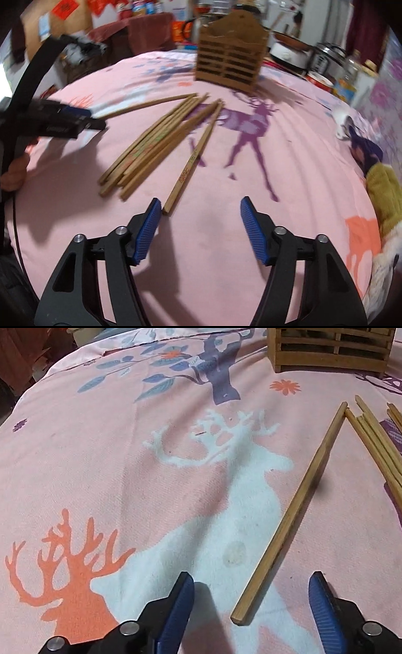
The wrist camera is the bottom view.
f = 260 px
1. How far off is the pink deer-print cloth at column 79, row 443 from whoever took this picture?
22.0 centimetres.
2. How far off is the surface at column 132, row 641 from whoever took this picture?
7.2 centimetres.
3. How far off is the surface at column 31, row 537 from whoever took this picture?
16.1 centimetres.
4. How far off is the surface at column 225, row 380 from whoever took this picture?
24.9 centimetres.
